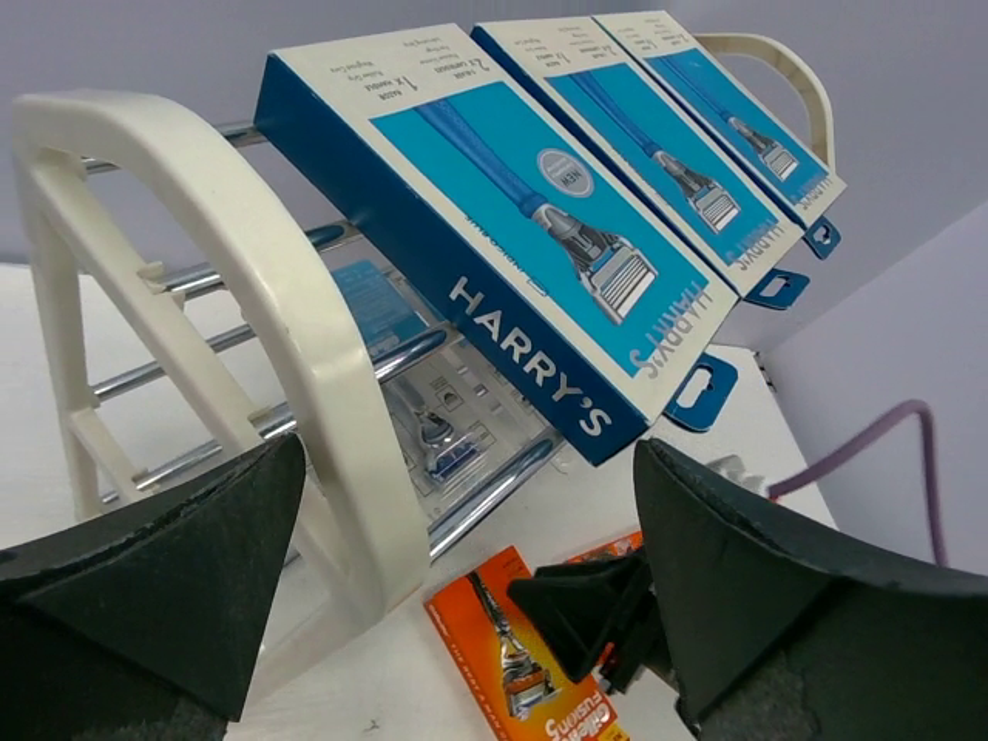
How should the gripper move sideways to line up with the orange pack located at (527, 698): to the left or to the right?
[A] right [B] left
A
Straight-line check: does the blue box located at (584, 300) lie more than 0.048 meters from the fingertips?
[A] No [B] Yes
B
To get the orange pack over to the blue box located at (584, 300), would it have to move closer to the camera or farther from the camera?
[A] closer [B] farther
A
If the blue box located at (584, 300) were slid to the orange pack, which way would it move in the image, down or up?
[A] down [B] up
A
